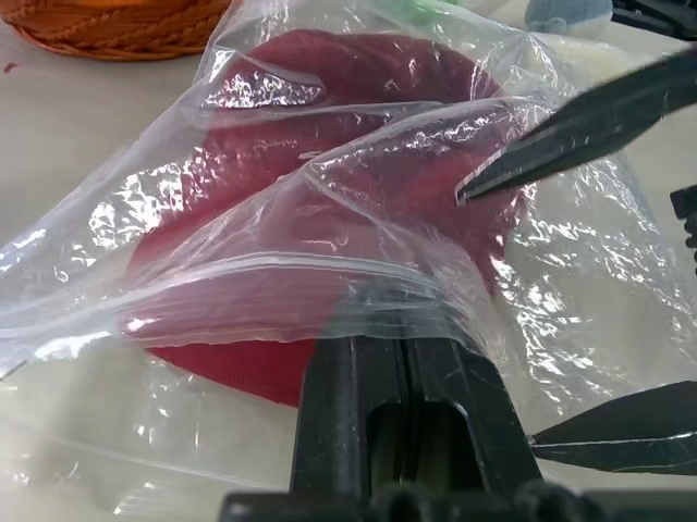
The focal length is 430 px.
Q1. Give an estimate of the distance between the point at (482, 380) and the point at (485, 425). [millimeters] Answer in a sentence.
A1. The actual distance between the point at (482, 380) and the point at (485, 425) is close to 7mm.

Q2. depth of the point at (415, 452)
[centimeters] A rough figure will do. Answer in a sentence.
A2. Seen from the camera, the point at (415, 452) lies at a depth of 6cm.

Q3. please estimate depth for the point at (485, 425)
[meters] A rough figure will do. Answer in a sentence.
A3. The distance from the camera to the point at (485, 425) is 0.06m.

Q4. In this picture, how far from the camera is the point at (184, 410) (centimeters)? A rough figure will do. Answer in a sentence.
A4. The distance between the lens and the point at (184, 410) is 14cm.

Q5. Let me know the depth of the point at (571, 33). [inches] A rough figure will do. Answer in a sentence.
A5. From where the picture was taken, the point at (571, 33) is about 13in away.

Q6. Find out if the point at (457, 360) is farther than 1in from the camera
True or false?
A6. True.

